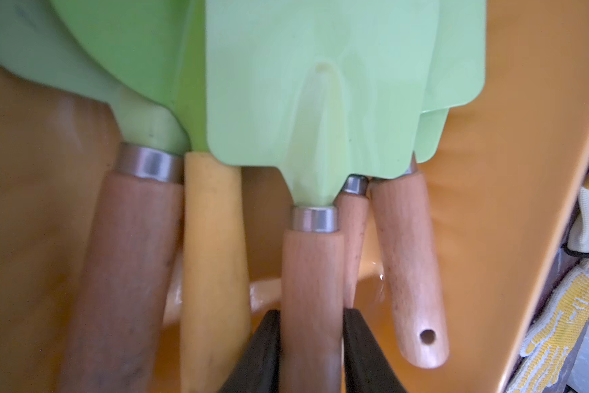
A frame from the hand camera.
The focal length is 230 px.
<question>Tell me the up/down offset of the green shovel at (305, 97) relative to the end effector's line of sight in the wrist image. (Unit: metres)</question>
<answer>Up: 0.082 m.</answer>
<question>Sideways move to line up with the green shovel at (305, 97), please. (Unit: metres)</question>
<answer>Left: 0.002 m.</answer>
<question>Along the gripper's pointing direction, how far is the fingertip plane from the green shovel at (305, 97)? (Unit: metres)</question>
<answer>0.008 m.</answer>
